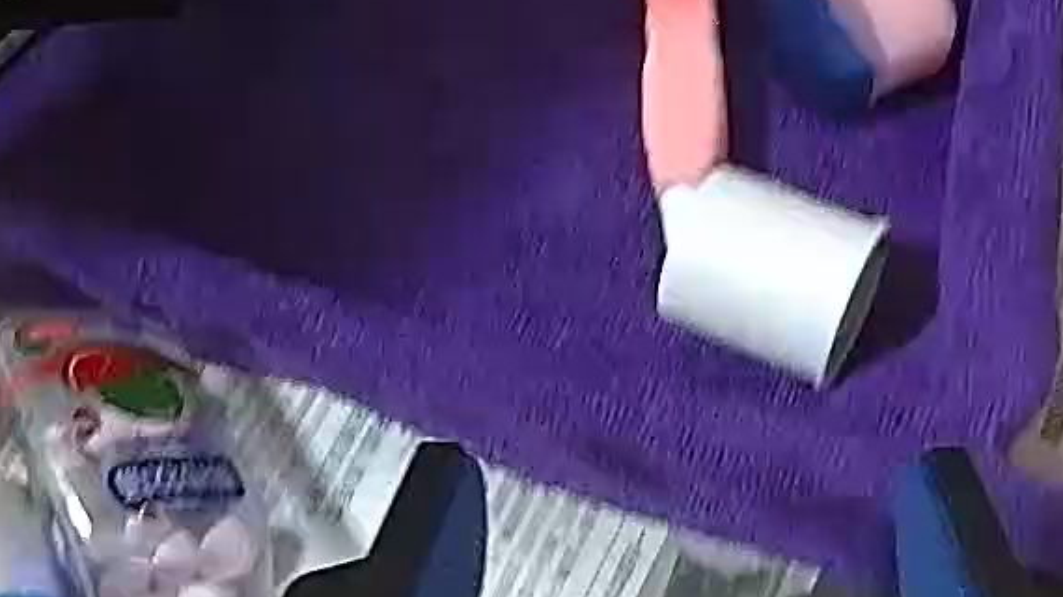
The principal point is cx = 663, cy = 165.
(1) Where is the pill bottle located with respect to the camera? Answer as x, y, z in millimetres, with axes x right, y down, z forward.
Solution: -86, 50, 161
(2) In the camera's frame, with x right, y down, z forward, what is the (x, y, z) position of the tape roll in millimetres?
Solution: 13, 13, 181
